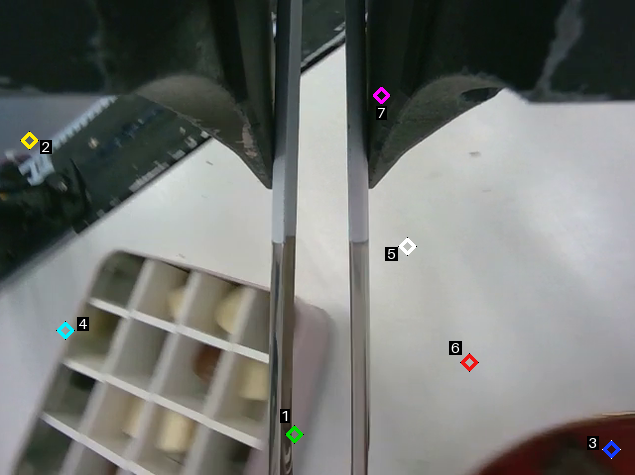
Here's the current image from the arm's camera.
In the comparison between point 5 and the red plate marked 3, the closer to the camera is the red plate marked 3.
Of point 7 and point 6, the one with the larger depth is point 6.
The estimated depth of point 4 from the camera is forty-one centimetres.
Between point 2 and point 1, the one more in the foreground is point 1.
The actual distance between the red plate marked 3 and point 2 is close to sixty-one centimetres.
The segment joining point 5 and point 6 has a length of nine centimetres.
